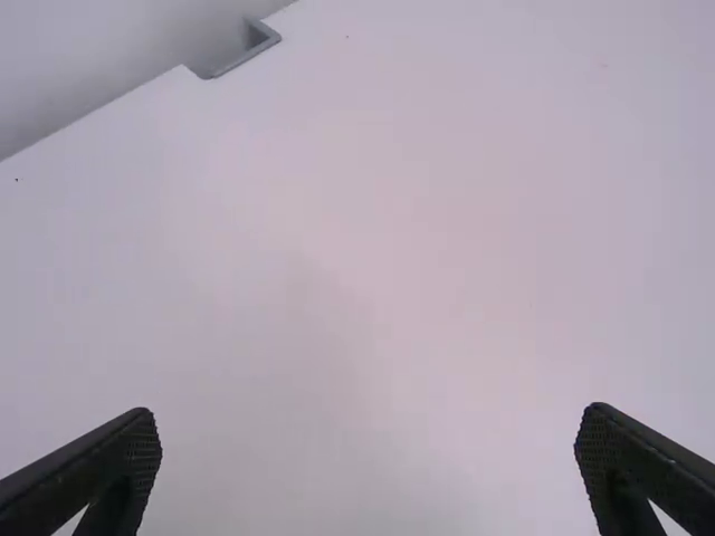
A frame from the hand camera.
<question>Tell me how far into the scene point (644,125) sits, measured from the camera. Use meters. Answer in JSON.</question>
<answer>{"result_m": 0.262}</answer>
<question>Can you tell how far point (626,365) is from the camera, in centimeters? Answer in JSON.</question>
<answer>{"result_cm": 19.0}</answer>
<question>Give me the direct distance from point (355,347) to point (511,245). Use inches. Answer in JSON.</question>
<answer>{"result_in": 3.7}</answer>
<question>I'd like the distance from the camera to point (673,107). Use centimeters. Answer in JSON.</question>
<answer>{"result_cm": 26.9}</answer>
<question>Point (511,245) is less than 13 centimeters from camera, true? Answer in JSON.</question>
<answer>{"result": false}</answer>
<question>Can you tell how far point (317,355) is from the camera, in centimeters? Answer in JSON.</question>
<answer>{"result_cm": 19.3}</answer>
